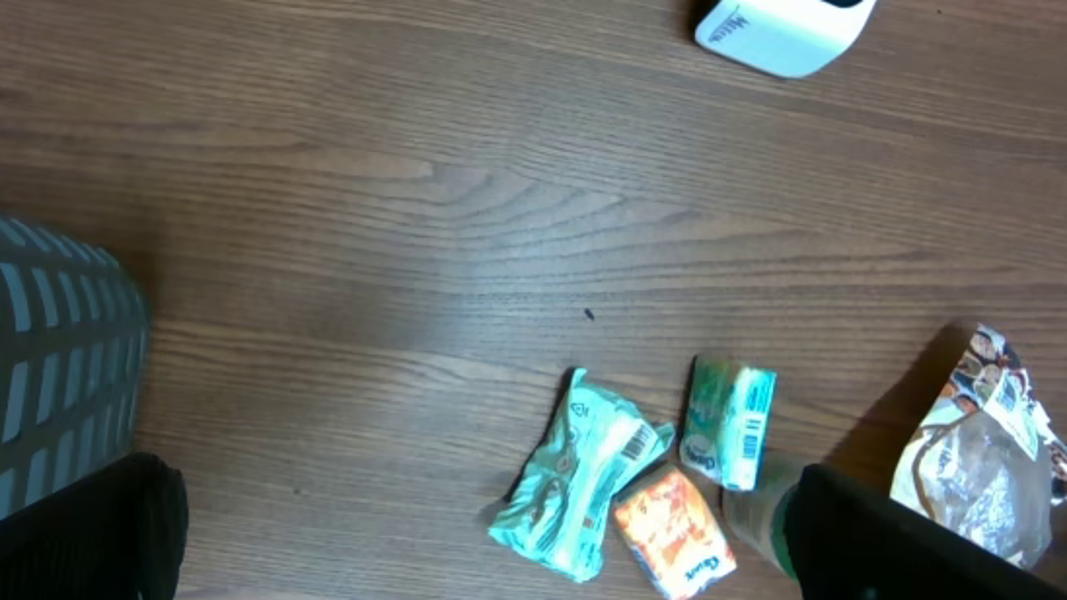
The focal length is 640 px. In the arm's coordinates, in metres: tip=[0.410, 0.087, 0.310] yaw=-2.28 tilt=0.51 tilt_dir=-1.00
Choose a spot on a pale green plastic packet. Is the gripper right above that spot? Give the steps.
Pale green plastic packet: at (604, 443)
Spot straight below the gripper: (401, 334)
Gap right in the picture ≈ 0.127 m
Gap up in the picture ≈ -0.066 m
Picture right, in the arm's axes = (cos(yaw), sin(yaw)) = (cos(-2.28), sin(-2.28)) = (-0.651, -0.759)
Picture up, in the arm's axes = (-sin(yaw), cos(yaw)) = (0.759, -0.651)
Move = gap right × picture right + gap up × picture up = 0.127 × (-0.651, -0.759) + (-0.066) × (0.759, -0.651) = (-0.133, -0.053) m
Target = tip + move = (0.410, 0.087) + (-0.133, -0.053) = (0.277, 0.034) m
Length of the move = √((-0.133)² + (-0.053)²) = 0.143 m
Lined up (within 0.02 m)? 0.143 ≥ 0.02, so no
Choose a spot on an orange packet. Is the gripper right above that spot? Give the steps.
Orange packet: at (664, 521)
Spot straight below the gripper: (401, 334)
Gap right in the picture ≈ 0.169 m
Gap up in the picture ≈ -0.119 m
Picture right, in the arm's axes = (cos(yaw), sin(yaw)) = (cos(-2.28), sin(-2.28)) = (-0.651, -0.759)
Picture up, in the arm's axes = (-sin(yaw), cos(yaw)) = (0.759, -0.651)
Move = gap right × picture right + gap up × picture up = 0.169 × (-0.651, -0.759) + (-0.119) × (0.759, -0.651) = (-0.200, -0.051) m
Target = tip + move = (0.410, 0.087) + (-0.200, -0.051) = (0.210, 0.036) m
Length of the move = √((-0.200)² + (-0.051)²) = 0.206 m
Lined up (within 0.02 m)? 0.206 ≥ 0.02, so no
